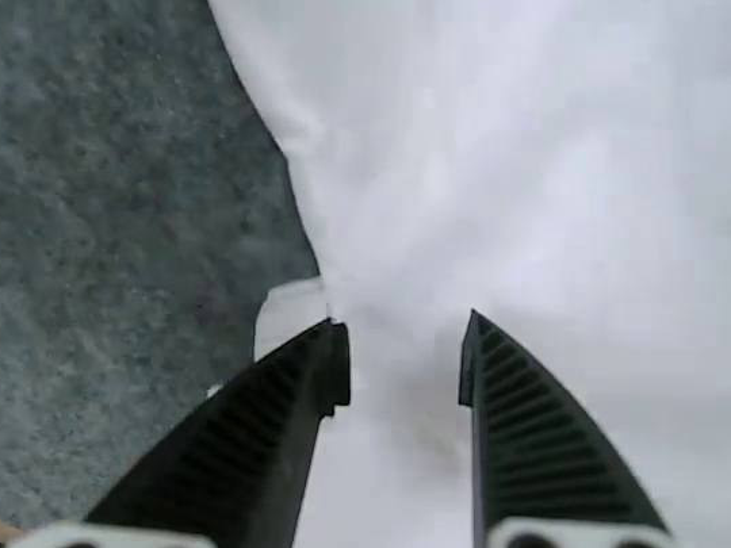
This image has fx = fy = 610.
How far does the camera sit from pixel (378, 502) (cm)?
18.0
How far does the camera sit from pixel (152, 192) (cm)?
13.6
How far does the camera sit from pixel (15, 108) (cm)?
12.9
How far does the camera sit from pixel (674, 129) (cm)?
12.4
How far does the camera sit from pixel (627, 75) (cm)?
11.9
